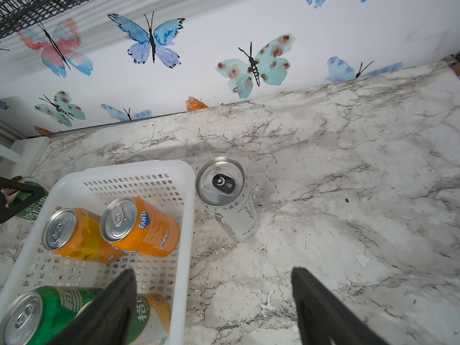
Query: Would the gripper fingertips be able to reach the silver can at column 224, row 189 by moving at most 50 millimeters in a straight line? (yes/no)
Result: No.
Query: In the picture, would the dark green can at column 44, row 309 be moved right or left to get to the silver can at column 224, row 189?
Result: Right.
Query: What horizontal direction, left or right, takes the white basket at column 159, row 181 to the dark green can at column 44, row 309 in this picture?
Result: Left.
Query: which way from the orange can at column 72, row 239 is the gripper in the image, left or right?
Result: Right.
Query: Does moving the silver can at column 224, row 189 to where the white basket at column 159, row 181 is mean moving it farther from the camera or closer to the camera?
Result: Farther.
